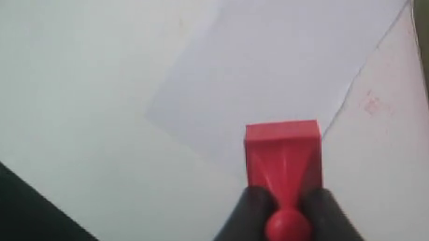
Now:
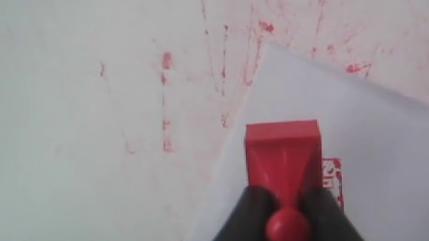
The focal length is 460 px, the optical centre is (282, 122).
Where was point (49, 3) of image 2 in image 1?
out of view
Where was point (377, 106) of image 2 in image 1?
out of view
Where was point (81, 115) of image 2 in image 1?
out of view
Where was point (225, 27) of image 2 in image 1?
out of view
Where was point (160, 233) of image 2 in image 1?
[171, 21]
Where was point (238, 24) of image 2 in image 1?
out of view
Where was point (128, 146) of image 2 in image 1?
out of view
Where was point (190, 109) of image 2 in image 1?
out of view
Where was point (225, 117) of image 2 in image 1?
out of view
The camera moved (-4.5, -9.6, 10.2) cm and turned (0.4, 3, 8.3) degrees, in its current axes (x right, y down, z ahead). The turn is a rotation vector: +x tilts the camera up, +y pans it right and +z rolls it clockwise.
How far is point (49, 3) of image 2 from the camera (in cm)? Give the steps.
Same point in image 1: out of view, so can't triangulate
Depth by eye ≈ 18.3 cm
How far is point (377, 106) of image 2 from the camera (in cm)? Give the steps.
Same point in image 1: out of view, so can't triangulate
Depth by eye ≈ 17.4 cm
